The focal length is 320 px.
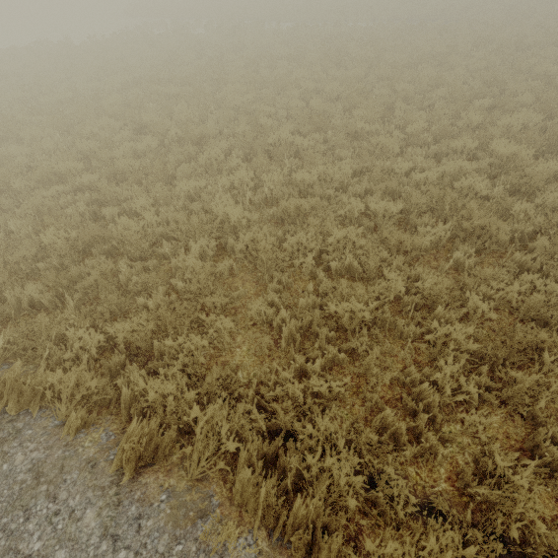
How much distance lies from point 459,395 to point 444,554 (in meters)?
1.56

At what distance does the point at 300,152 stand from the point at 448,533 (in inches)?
310

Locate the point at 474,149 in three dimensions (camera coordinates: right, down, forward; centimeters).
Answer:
(451, -298, 721)

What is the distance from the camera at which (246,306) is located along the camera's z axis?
488 centimetres

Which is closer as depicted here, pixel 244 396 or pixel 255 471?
pixel 255 471

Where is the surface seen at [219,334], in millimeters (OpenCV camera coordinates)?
(-821, 772, 4365)

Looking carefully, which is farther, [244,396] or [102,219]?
[102,219]

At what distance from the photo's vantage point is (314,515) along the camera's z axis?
8.80ft

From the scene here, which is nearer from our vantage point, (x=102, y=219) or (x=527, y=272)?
(x=527, y=272)

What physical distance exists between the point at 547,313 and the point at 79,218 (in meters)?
7.98

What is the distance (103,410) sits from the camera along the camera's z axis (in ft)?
12.3

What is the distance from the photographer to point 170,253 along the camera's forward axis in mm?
5645

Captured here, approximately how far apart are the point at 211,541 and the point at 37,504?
5.19 ft

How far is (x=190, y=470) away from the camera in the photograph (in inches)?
121

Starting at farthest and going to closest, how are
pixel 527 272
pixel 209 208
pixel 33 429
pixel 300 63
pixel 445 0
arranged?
pixel 445 0 → pixel 300 63 → pixel 209 208 → pixel 527 272 → pixel 33 429

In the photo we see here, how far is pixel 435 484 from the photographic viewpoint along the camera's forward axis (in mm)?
3125

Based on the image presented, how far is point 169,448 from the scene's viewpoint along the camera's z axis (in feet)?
10.4

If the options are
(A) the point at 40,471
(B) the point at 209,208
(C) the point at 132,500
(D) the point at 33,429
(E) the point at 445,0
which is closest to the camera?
(C) the point at 132,500

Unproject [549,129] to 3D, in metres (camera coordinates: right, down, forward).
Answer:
(6.90, -3.80, 7.95)

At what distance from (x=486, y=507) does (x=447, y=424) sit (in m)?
0.78

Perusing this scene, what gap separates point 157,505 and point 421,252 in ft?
15.3

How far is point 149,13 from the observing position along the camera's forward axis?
113ft

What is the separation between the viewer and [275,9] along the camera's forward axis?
1141 inches
